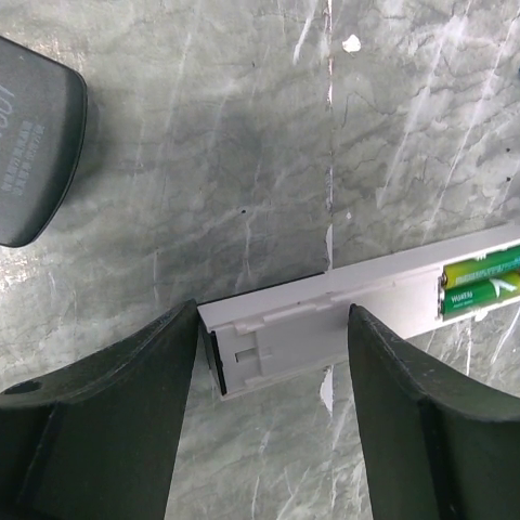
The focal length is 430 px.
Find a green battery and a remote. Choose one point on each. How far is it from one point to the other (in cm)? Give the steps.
Green battery: pixel (499, 262), depth ≈ 17.4 cm
Remote: pixel (15, 103), depth ≈ 9.7 cm
Offset across the image ≈ 15.4 cm
Depth offset = 17.4 - 9.7 = 7.7 cm
Straight-line distance = √(offset across the image² + depth offset²) = √(15.4² + 7.7²) = 17.2 cm
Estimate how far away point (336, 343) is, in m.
0.156
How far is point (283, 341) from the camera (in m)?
0.149
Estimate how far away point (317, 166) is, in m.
0.157
